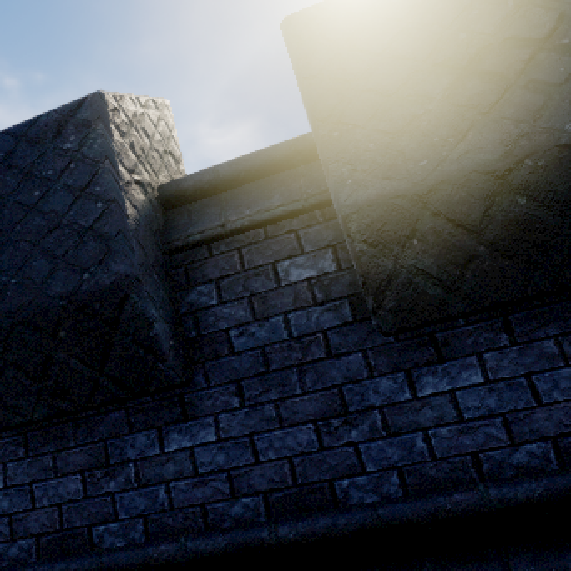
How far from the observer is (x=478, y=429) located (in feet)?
9.60

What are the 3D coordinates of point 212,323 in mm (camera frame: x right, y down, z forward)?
(-450, 209, 3275)

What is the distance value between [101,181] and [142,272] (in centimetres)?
59

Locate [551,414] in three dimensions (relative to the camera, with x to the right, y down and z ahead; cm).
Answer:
(127, 60, 286)

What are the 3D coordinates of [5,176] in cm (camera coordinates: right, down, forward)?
(-174, -68, 310)

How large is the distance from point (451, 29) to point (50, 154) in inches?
92.4

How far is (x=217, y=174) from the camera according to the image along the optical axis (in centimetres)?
337

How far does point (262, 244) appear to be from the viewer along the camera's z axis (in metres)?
3.25

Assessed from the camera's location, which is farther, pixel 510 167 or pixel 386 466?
pixel 386 466

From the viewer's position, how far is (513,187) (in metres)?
2.54

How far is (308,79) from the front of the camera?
274 centimetres

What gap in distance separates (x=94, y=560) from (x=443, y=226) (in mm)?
2699

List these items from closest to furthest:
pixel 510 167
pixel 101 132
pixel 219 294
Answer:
pixel 510 167, pixel 101 132, pixel 219 294

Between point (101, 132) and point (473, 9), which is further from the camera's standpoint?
point (101, 132)

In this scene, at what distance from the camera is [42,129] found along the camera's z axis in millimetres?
3071

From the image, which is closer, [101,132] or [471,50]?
[471,50]

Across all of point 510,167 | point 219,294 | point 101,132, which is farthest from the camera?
point 219,294

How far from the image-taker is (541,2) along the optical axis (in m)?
2.52

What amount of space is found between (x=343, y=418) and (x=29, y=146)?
244cm

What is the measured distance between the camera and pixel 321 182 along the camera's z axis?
3.14 metres

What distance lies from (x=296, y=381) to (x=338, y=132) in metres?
1.40

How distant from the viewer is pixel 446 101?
2581mm

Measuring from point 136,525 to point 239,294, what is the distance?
1.45 m
